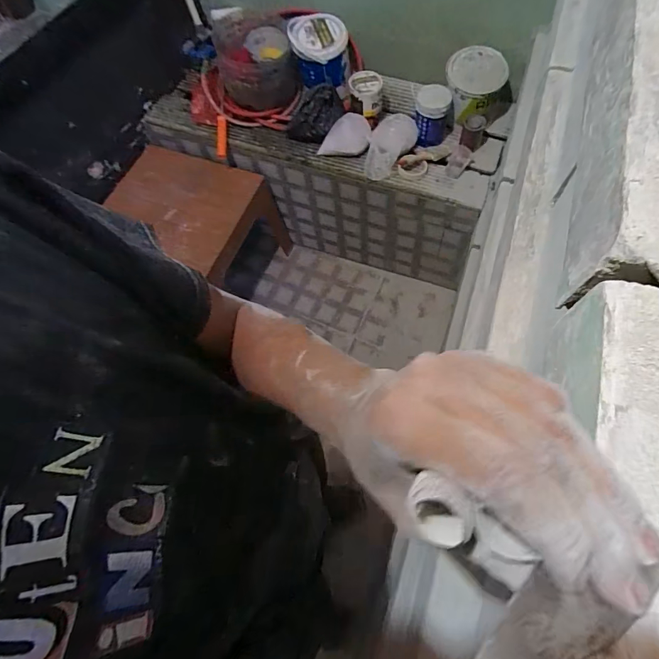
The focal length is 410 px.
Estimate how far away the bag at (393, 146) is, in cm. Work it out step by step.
Endpoints: (413, 119), (365, 176)
Physical size ≈ 23.9 cm
Size in pixels = √((413 - 365)² + (176 - 119)²) = 75 px
Depth = focal length · physical size / size in pixels = 410 · 23.9 / 75 = 130.7 cm
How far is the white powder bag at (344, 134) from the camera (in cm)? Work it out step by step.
Endpoints: (320, 145), (369, 144)
Physical size ≈ 15.7 cm
Size in pixels = √((369 - 320)² + (145 - 144)²) = 49 px
Depth = focal length · physical size / size in pixels = 410 · 15.7 / 49 = 131.4 cm
